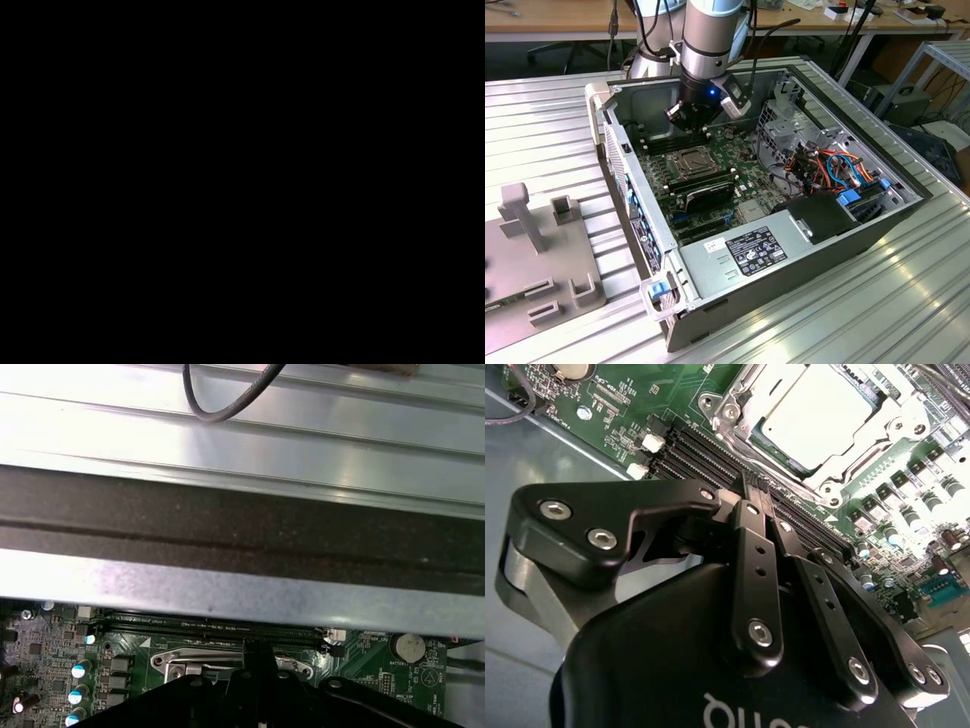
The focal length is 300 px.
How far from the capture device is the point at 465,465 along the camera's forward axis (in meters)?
0.245

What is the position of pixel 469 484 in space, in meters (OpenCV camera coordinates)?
(0.189, -0.056, 0.245)

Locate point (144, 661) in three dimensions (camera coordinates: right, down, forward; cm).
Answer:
(-6.1, 7.0, 18.9)

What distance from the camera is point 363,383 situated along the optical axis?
23.9 centimetres

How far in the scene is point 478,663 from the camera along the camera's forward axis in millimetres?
221

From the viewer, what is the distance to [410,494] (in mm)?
241

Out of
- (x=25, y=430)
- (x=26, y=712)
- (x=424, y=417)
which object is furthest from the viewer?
(x=424, y=417)

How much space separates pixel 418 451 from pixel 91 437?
0.845 ft

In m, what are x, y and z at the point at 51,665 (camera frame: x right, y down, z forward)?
(-0.118, 0.071, 0.185)

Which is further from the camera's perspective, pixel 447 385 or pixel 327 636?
pixel 447 385

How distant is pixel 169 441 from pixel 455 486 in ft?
0.763

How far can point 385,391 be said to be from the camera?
0.241 meters

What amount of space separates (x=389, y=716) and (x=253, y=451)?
0.197 m

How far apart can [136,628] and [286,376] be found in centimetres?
21.5

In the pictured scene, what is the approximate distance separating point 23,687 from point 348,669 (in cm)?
20.5

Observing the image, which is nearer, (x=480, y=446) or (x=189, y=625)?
(x=189, y=625)

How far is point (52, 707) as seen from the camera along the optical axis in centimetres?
18.3

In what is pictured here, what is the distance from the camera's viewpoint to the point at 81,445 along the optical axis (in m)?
0.223

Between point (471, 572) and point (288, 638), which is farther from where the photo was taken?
point (288, 638)

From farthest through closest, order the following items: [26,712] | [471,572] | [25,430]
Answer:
[25,430] → [26,712] → [471,572]

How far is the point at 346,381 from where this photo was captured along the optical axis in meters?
0.238

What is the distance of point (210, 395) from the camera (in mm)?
229

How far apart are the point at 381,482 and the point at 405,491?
0.022 metres
